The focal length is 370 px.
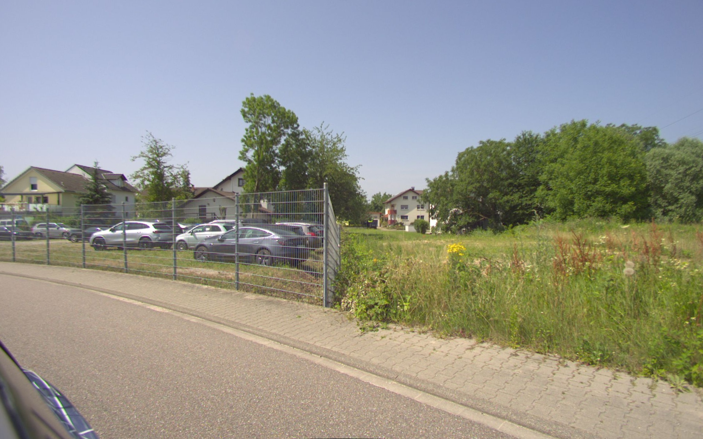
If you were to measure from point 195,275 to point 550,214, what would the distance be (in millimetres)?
39708

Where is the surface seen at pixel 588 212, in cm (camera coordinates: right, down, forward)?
(2135, -50, 3219)

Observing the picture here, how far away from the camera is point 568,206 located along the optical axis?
37007 mm

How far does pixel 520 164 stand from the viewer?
43891mm

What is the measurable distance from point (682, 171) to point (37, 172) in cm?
7700

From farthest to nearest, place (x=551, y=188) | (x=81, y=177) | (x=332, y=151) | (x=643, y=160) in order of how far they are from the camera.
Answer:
1. (x=81, y=177)
2. (x=332, y=151)
3. (x=551, y=188)
4. (x=643, y=160)

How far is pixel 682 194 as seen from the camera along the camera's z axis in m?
32.1

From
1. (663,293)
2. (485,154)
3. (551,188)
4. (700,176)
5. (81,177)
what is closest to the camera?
(663,293)

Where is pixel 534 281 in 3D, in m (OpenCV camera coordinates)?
(2.71, 0.89, 5.26)

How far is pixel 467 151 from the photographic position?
144 ft

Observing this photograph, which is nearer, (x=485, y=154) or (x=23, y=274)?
(x=23, y=274)

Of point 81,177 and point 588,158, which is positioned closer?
point 588,158

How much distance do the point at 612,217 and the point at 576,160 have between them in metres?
5.98

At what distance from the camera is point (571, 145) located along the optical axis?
3670 centimetres

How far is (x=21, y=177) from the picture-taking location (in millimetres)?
52399

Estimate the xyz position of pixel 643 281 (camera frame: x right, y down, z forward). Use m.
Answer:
(3.30, 0.68, 4.04)

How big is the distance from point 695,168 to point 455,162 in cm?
2238

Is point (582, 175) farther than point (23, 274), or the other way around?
point (582, 175)

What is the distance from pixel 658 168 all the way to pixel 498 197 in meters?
14.1

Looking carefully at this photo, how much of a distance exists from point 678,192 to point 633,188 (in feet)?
15.8

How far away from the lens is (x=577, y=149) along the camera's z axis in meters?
37.1

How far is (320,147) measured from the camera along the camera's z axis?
46777 millimetres

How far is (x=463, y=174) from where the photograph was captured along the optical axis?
45.6m
